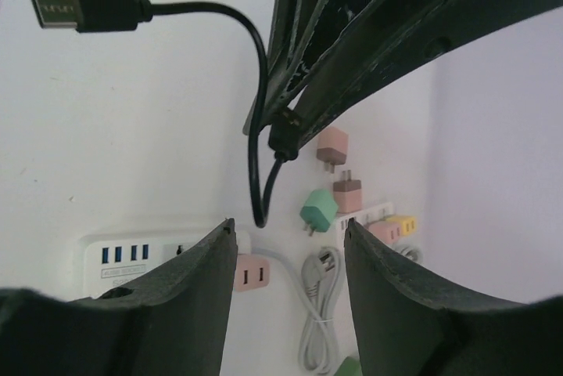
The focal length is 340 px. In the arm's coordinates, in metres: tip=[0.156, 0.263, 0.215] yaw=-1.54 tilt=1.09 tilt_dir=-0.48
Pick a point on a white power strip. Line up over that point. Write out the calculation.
White power strip: pixel (124, 254)
Going straight down, the gripper lands at: (130, 204)
Gap right in the picture ≈ -0.014 m
Gap up in the picture ≈ -0.039 m
Picture right, in the arm's axes = (cos(yaw), sin(yaw)) = (cos(-1.54), sin(-1.54)) = (0.031, -1.000)
Picture up, in the arm's axes = (-sin(yaw), cos(yaw)) = (1.000, 0.031)
Move = gap right × picture right + gap up × picture up = -0.014 × (0.031, -1.000) + (-0.039) × (1.000, 0.031) = (-0.039, 0.013) m
Target = tip + move = (0.156, 0.263) + (-0.039, 0.013) = (0.117, 0.276) m
Length of the move = √((-0.039)² + 0.013²) = 0.041 m
Lined up already (within 0.02 m)? 0.041 ≥ 0.02, so no
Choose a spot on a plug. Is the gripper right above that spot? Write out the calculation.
Plug: pixel (320, 207)
Going straight down, the gripper lands at: (130, 204)
Gap right in the picture ≈ 0.232 m
Gap up in the picture ≈ -0.012 m
Picture right, in the arm's axes = (cos(yaw), sin(yaw)) = (cos(-1.54), sin(-1.54)) = (0.031, -1.000)
Picture up, in the arm's axes = (-sin(yaw), cos(yaw)) = (1.000, 0.031)
Move = gap right × picture right + gap up × picture up = 0.232 × (0.031, -1.000) + (-0.012) × (1.000, 0.031) = (-0.005, -0.232) m
Target = tip + move = (0.156, 0.263) + (-0.005, -0.232) = (0.151, 0.031) m
Length of the move = √((-0.005)² + (-0.232)²) = 0.232 m
Lined up (within 0.02 m)? 0.232 ≥ 0.02, so no
